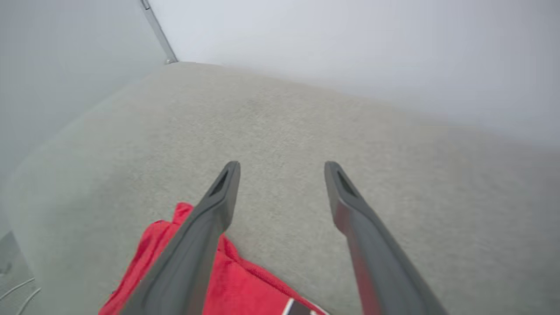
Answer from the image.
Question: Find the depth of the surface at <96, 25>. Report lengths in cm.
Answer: About 66.4 cm

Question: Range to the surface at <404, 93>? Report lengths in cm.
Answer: About 49.5 cm

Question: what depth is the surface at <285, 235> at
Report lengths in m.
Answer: About 0.234 m

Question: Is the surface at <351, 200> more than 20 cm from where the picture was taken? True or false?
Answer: False

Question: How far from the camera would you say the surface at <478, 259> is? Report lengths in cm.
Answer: About 19.6 cm

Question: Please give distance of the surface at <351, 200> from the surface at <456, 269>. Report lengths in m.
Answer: About 0.198 m

